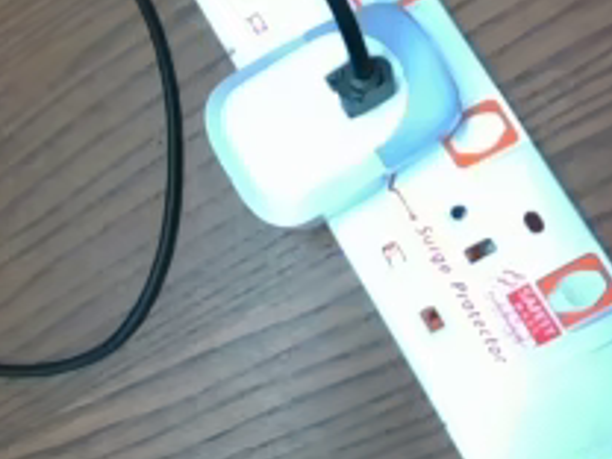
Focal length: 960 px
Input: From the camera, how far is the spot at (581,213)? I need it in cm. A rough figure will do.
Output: 32 centimeters
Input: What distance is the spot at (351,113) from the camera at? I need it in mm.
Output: 276 millimeters
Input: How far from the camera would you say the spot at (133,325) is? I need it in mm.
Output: 341 millimeters
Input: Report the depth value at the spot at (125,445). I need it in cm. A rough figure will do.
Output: 34 centimeters
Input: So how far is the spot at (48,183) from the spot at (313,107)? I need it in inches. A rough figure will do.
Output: 5 inches
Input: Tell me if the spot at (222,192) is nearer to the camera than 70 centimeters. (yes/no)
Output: Yes
